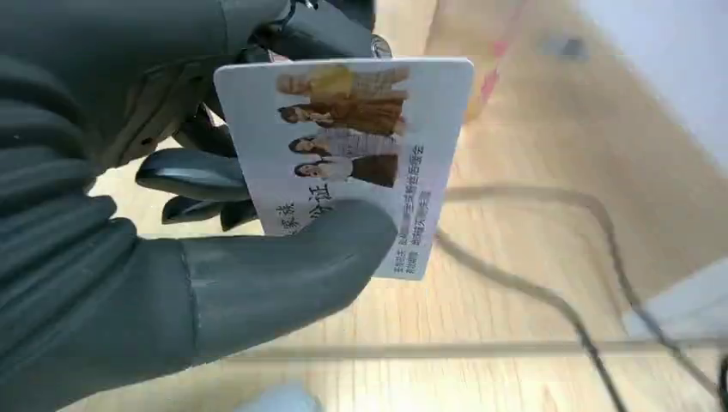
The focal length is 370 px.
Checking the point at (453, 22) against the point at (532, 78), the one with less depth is the point at (453, 22).
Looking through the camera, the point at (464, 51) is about ten inches away.
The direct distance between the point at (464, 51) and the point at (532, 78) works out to six inches.
